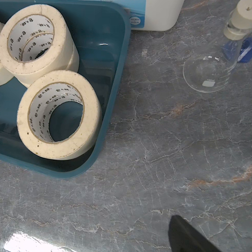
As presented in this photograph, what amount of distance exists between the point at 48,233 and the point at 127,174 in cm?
15.1

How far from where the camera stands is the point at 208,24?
0.325 metres

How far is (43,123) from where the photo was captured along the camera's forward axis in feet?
0.863

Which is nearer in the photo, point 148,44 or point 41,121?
point 41,121

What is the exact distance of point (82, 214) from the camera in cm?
25.8

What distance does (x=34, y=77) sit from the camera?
23.7 cm

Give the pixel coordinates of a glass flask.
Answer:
(205,77)

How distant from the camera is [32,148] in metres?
0.206

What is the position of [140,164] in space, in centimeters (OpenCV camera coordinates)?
(1.8, 5.3, 27.5)

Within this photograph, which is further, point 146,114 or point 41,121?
point 146,114

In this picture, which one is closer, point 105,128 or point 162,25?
point 105,128

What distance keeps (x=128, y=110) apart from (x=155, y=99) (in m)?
0.043

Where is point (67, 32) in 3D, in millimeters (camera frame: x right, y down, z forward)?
(-87, -131, 250)

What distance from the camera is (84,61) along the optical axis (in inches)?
12.40

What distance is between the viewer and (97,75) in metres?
0.308

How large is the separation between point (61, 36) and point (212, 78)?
0.224m

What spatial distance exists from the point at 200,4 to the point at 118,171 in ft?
0.959

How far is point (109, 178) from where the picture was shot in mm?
270
